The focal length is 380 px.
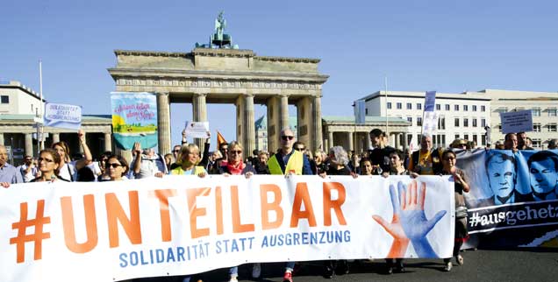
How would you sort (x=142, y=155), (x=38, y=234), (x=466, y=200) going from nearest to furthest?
(x=38, y=234)
(x=466, y=200)
(x=142, y=155)

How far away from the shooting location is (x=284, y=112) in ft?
160

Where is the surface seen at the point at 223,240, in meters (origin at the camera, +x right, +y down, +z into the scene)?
(-0.76, 1.36, 5.22)

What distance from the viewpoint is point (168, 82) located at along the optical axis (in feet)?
148

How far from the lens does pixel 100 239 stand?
4.75 m

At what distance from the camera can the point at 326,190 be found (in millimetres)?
5758

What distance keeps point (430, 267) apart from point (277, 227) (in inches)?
105

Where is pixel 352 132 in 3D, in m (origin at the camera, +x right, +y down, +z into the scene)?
(12.38, -1.41, 64.44)

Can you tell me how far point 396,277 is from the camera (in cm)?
570

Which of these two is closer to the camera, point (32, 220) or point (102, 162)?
point (32, 220)

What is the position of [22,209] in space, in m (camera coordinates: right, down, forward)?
(-3.05, 0.82, 4.54)

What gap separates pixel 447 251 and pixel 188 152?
427cm

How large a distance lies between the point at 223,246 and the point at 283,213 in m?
0.98

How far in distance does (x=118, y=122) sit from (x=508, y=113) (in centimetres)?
998

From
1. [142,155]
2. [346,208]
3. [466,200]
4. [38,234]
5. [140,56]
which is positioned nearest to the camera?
[38,234]

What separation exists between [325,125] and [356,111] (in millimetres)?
16007

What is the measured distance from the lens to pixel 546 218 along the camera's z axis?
283 inches

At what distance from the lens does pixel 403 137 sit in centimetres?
7131

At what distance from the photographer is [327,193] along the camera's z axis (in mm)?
5750

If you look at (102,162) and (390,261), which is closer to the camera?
(390,261)

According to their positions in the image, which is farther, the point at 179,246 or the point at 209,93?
the point at 209,93

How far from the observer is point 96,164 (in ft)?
31.8

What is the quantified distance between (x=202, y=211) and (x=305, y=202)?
1.51 metres
